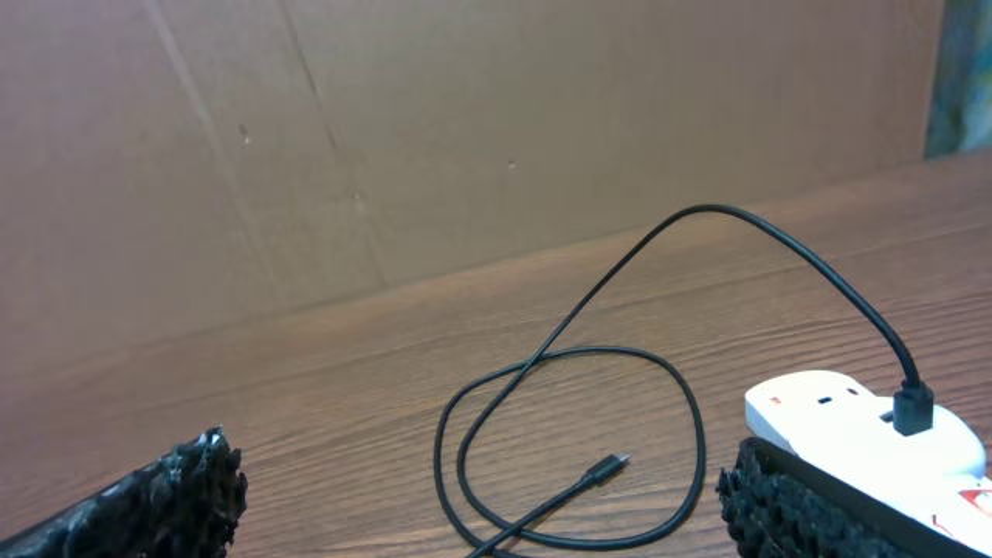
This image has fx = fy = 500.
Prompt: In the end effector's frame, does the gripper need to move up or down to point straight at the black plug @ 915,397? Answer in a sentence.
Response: Go down.

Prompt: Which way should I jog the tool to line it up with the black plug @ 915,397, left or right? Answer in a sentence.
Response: The answer is right.

